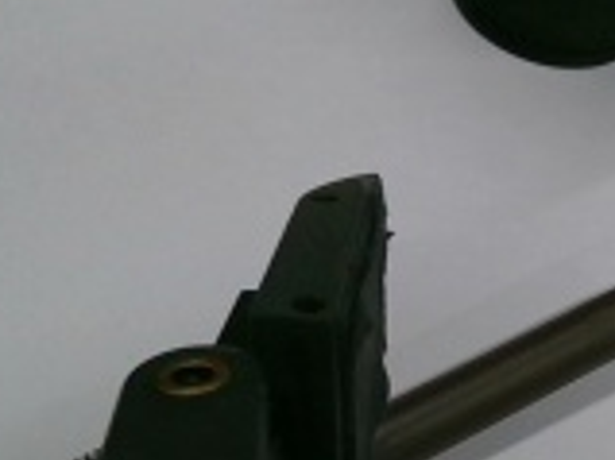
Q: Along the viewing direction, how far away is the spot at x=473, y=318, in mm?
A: Roughly 251 mm from the viewpoint.
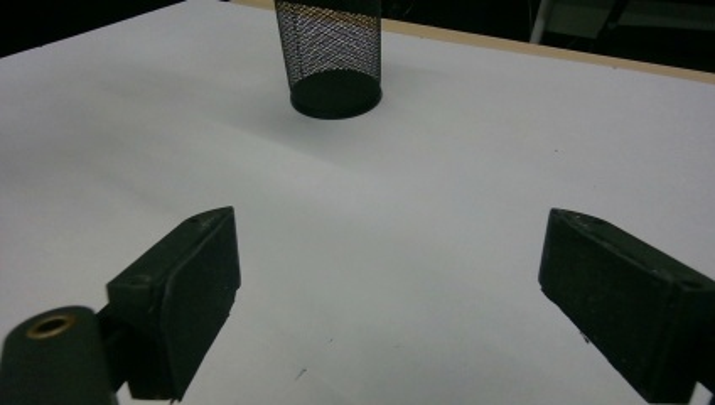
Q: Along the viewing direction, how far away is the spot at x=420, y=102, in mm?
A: Roughly 321 mm from the viewpoint.
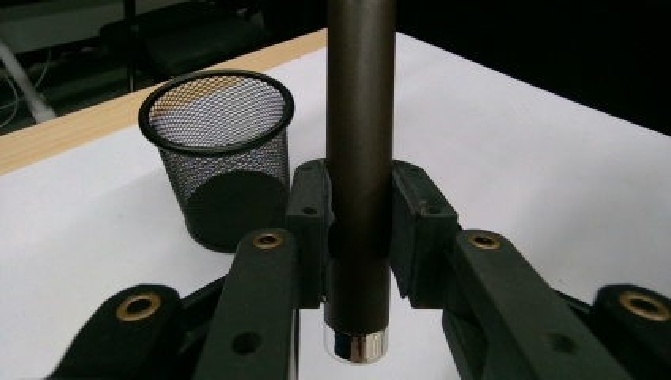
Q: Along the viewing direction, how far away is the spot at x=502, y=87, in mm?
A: Roughly 446 mm from the viewpoint.
